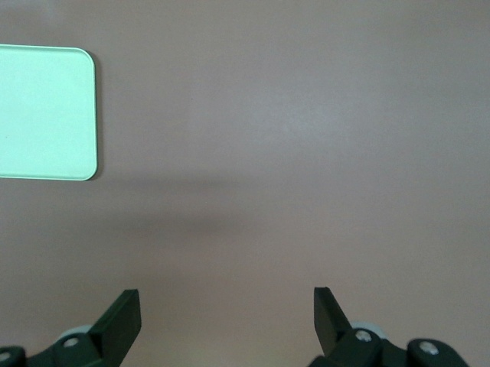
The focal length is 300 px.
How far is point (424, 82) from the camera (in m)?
0.60
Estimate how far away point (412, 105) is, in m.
0.60
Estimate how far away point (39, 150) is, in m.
0.61
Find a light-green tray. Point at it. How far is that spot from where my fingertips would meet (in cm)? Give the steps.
Where the fingertips would meet: at (227, 292), depth: about 16.4 cm
Light-green tray: at (48, 128), depth: about 60.9 cm
Forward = object depth - fingertip depth = 60.9 - 16.4 = 44.5 cm
Right of the fingertips: about -40.0 cm
Down from the fingertips: about -17.8 cm
Distance = sqrt(forward^2 + right^2 + down^2) = sqrt(44.5^2 + (-40.0)^2 + (-17.8)^2) = 62.4 cm
